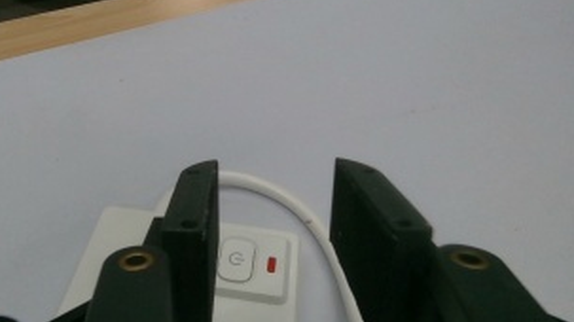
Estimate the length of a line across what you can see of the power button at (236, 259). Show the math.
Physical span ≈ 1.7 cm
Endpoints: (233, 281), (239, 240)
Span in pixels = sqrt((239 - 233)^2 + (281 - 240)^2) = 41 px
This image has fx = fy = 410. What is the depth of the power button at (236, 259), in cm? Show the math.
Distance from the camera = focal length * physical span / span in pixels = 410 * 1.7 / 41 = 17.0 cm
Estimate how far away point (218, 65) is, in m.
0.29
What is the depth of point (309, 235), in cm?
19.8
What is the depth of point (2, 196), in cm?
21.1
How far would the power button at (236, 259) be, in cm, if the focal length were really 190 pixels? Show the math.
Distance from the camera = focal length * physical span / span in pixels = 190 * 1.7 / 41 = 7.9 cm
